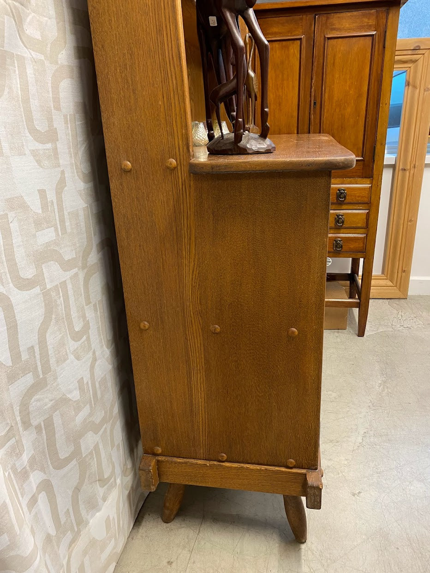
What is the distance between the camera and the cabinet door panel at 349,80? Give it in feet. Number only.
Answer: 7.3
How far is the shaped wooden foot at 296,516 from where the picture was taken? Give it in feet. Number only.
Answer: 4.9
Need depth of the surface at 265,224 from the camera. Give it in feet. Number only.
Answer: 4.1
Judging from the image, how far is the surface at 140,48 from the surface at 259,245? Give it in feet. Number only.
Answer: 1.5
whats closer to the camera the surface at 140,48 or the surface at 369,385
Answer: surface at 140,48
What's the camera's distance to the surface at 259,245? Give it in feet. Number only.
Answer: 4.2
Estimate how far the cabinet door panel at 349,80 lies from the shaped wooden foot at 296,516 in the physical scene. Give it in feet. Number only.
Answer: 5.0
